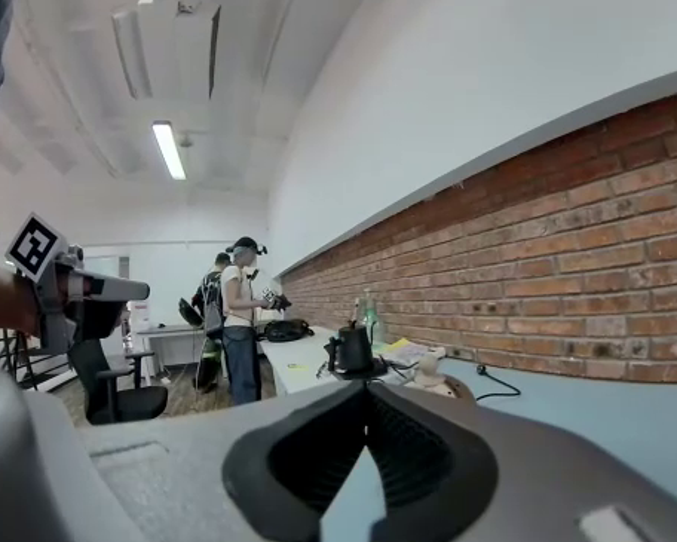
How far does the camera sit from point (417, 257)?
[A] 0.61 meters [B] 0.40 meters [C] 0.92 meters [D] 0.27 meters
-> [C]
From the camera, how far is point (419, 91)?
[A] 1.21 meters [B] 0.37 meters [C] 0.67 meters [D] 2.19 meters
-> [C]
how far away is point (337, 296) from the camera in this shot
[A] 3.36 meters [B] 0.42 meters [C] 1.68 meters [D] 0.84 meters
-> [C]
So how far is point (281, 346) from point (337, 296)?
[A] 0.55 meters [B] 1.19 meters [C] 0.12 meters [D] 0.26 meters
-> [A]
